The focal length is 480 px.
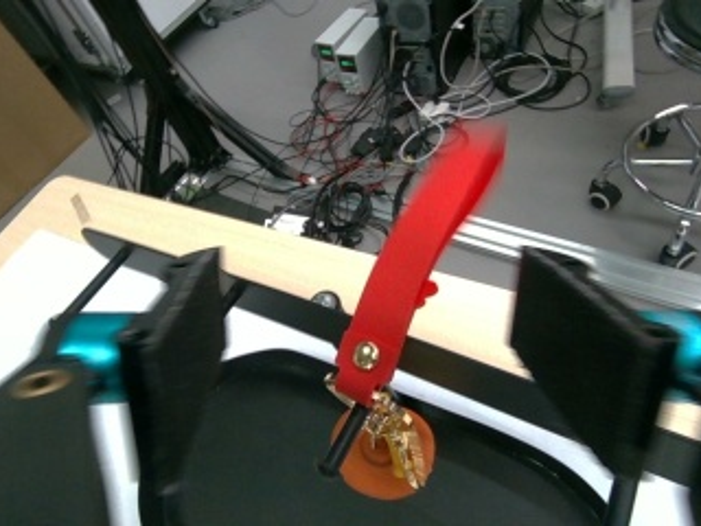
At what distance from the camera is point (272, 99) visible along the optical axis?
169.2 cm

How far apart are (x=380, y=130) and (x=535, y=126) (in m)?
0.43

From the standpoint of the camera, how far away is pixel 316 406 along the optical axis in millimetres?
330

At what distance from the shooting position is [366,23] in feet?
4.99

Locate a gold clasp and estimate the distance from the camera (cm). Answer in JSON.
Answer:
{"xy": [397, 432], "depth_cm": 15.7}

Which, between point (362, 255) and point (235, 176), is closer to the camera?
point (362, 255)

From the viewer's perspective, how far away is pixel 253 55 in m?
1.89

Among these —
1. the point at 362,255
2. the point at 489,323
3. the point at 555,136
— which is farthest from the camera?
the point at 555,136

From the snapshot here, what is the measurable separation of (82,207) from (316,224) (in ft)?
2.54

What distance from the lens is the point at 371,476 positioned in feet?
0.61

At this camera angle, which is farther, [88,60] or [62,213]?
[88,60]

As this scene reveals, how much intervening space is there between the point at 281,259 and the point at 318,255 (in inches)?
1.35

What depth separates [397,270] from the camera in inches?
5.44

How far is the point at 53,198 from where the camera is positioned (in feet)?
1.90

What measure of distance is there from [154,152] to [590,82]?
126.1 cm

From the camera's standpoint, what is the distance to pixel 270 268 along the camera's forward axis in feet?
1.39

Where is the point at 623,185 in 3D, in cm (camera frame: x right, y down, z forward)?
(63.7, -18.2, 115.5)

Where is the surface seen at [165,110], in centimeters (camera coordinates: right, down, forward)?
(-52.2, -42.8, 130.4)

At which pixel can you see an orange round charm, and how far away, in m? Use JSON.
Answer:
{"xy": [382, 465], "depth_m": 0.184}
